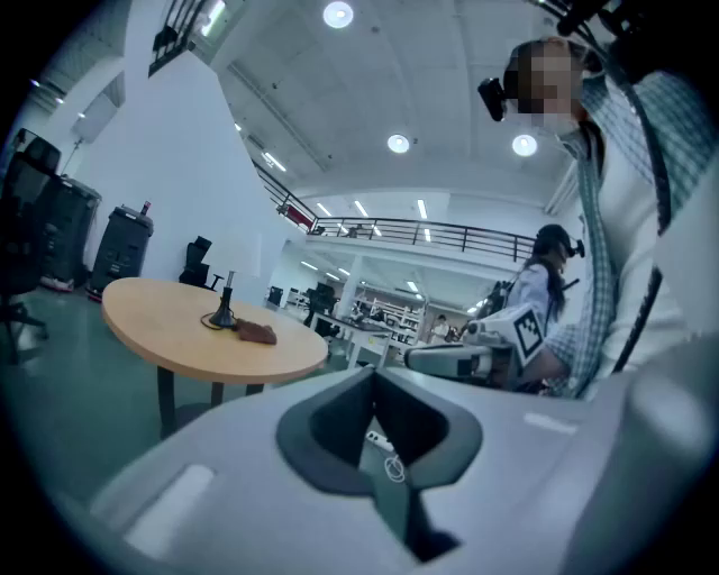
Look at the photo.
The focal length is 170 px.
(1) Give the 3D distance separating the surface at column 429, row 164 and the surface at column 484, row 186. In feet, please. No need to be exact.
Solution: Approx. 6 feet.
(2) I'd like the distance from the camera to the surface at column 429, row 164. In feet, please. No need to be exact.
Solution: Approx. 14 feet.
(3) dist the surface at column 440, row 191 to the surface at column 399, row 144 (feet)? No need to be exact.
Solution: Approx. 6 feet.
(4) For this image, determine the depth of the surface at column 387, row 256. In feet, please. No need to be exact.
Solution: Approx. 14 feet.
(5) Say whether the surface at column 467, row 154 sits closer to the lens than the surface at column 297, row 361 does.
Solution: No.
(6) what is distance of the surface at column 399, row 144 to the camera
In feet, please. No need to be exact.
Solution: Approx. 10 feet.
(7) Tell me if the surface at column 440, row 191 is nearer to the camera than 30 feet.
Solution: Yes.
